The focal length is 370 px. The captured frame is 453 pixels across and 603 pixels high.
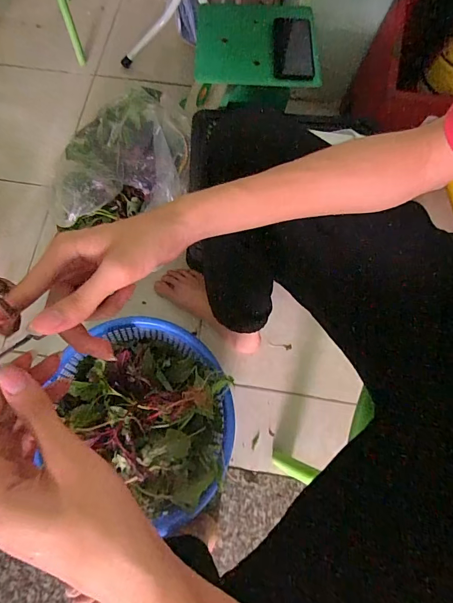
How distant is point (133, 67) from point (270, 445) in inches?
41.66

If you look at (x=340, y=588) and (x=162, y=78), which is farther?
(x=162, y=78)

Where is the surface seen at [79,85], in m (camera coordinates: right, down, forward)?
(-0.446, -0.657, 0.994)

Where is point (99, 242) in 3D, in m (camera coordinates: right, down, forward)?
(-0.089, -0.042, 0.246)

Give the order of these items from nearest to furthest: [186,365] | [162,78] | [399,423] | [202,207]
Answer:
[202,207] → [399,423] → [186,365] → [162,78]

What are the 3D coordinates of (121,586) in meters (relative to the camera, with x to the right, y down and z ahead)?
(-0.053, 0.133, 0.196)

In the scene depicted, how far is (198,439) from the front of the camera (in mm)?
662

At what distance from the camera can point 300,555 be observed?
0.41 meters

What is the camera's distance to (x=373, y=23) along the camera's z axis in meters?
0.94

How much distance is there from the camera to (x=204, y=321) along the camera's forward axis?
0.81 m

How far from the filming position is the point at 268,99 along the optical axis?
0.83m

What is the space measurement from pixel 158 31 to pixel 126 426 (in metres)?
1.05

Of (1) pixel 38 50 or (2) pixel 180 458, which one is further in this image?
(1) pixel 38 50

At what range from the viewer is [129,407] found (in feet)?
2.09

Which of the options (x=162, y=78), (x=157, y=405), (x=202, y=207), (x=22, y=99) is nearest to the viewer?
(x=202, y=207)

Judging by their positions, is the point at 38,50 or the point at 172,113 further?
the point at 38,50

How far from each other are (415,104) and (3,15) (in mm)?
1221

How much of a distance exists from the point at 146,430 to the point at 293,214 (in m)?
0.47

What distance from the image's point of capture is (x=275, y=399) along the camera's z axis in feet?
2.61

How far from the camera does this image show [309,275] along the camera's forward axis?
1.653 ft

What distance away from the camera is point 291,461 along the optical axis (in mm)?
703

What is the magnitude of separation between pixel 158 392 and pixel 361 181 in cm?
48.0

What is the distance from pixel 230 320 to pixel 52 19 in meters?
1.14
